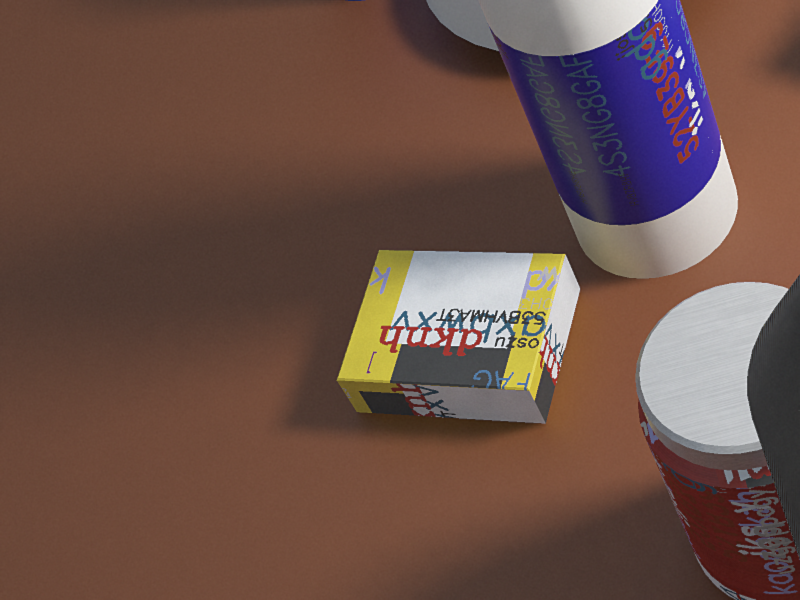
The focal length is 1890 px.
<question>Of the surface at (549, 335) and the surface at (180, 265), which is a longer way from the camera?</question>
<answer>the surface at (180, 265)</answer>
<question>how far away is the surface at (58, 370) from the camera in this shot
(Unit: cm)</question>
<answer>approx. 93.8 centimetres</answer>
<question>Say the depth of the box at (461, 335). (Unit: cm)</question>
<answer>approx. 83.2 centimetres</answer>
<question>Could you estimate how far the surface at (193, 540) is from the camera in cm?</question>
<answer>approx. 85.0 centimetres</answer>
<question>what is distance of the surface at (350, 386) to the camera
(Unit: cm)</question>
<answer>approx. 84.3 centimetres</answer>
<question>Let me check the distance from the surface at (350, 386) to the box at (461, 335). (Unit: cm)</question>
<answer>approx. 5.5 centimetres</answer>
